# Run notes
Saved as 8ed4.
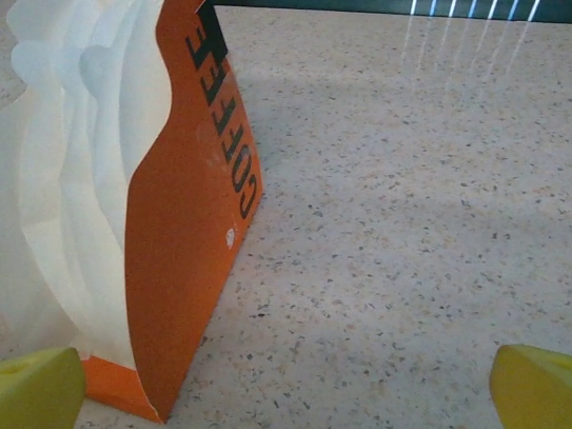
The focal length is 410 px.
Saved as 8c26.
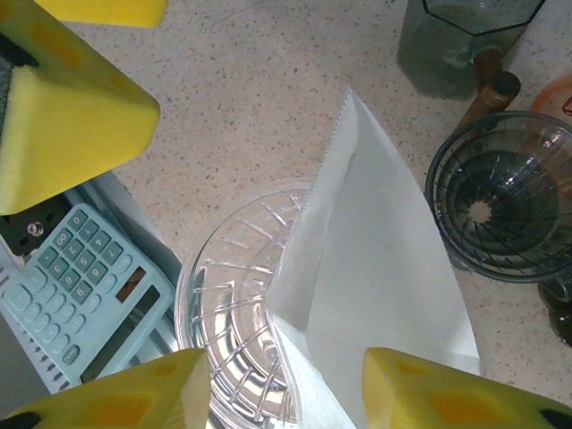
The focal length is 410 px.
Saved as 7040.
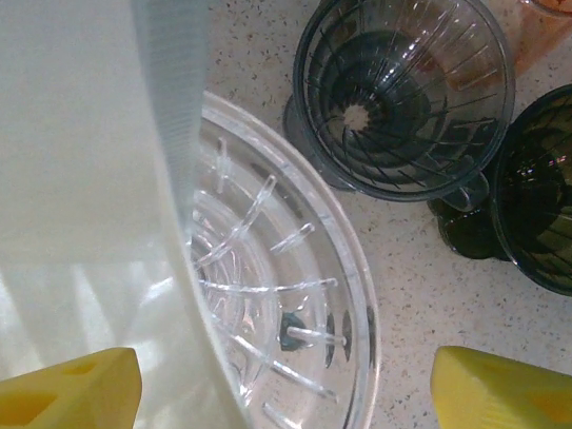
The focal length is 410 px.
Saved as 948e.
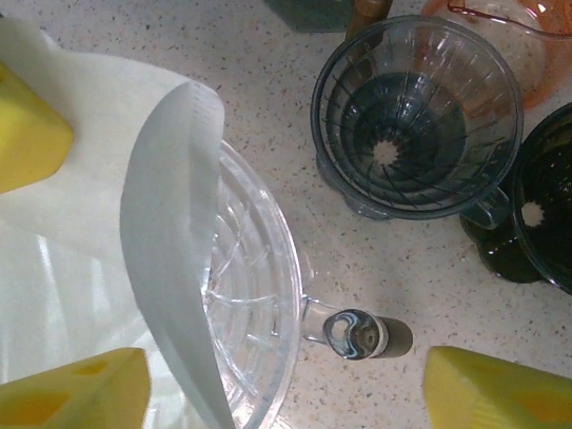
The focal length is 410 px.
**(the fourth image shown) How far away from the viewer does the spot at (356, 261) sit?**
Approx. 28.3 cm

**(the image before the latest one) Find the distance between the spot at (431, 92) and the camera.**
Approx. 22.8 cm

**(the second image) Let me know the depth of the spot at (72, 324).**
Approx. 34.9 cm

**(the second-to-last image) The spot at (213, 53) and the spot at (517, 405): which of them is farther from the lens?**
The spot at (213, 53)

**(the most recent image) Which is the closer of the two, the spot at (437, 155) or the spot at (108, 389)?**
The spot at (108, 389)

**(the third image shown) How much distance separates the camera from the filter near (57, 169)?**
Approx. 22.4 cm

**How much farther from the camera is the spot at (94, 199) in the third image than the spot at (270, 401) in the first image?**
6.3 cm

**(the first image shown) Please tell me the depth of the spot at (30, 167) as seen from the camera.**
Approx. 14.2 cm

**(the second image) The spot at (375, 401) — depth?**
Approx. 8.3 cm

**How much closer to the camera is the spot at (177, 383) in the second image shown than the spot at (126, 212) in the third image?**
15.9 cm

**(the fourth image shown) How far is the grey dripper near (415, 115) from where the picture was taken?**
Approx. 25.9 cm

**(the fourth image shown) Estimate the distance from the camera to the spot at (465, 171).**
Approx. 22.4 cm

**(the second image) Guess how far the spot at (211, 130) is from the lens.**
Approx. 38.0 cm

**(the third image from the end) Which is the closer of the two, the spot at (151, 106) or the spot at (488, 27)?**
The spot at (151, 106)

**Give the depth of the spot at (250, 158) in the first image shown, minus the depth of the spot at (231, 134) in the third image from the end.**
-16.6 cm

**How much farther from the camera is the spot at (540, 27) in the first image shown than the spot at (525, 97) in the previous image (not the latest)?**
10.3 cm

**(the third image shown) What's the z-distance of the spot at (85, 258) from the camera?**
Approx. 23.0 cm

